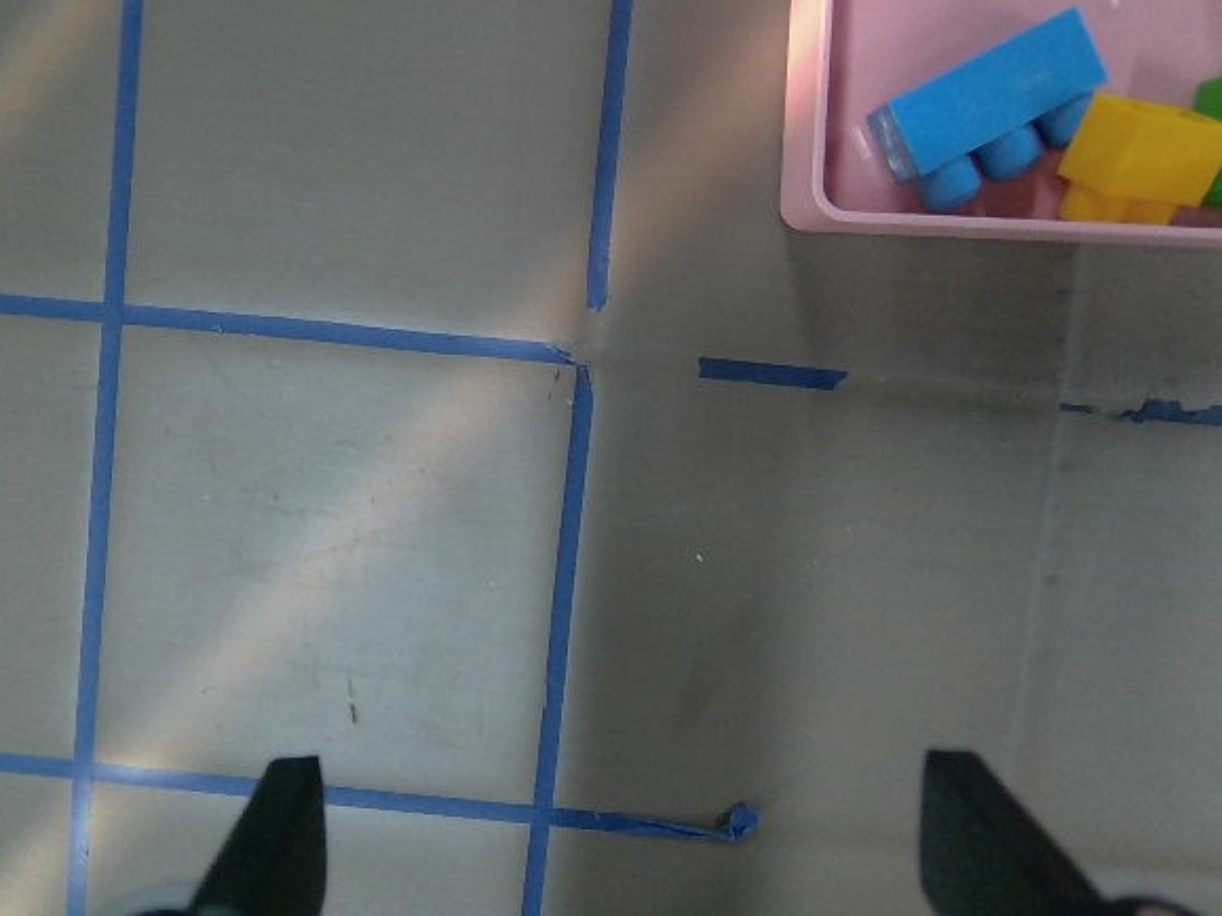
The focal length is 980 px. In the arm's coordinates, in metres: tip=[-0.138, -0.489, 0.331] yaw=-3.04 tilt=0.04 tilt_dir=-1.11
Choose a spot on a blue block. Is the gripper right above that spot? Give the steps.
Blue block: at (988, 96)
Going straight down, the gripper lands at: (586, 480)
Offset right in the image ~ 0.186 m
Offset up in the image ~ 0.183 m
Image right, in the arm's axes = (cos(yaw), sin(yaw)) = (cos(-3.04), sin(-3.04)) = (-0.995, -0.101)
Image up, in the arm's axes = (-sin(yaw), cos(yaw)) = (0.101, -0.995)
Move = offset right * image right + offset up * image up = 0.186 * (-0.995, -0.101) + 0.183 * (0.101, -0.995) = (-0.167, -0.201) m
New position = tip + move = (-0.138, -0.489) + (-0.167, -0.201) = (-0.305, -0.690) m
Length of the move = sqrt((-0.167)**2 + (-0.201)**2) = 0.261 m
Lined up (within 0.02 m)? 0.261 >= 0.02, so no
